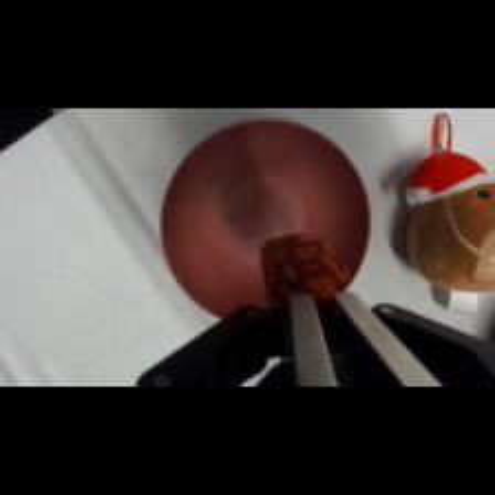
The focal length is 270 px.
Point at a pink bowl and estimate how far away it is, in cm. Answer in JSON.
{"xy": [266, 211], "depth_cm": 27.6}
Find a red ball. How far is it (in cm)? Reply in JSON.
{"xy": [301, 266], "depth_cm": 13.2}
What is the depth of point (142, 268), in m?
0.29
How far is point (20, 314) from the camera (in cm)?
29.9
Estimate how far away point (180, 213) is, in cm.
24.1
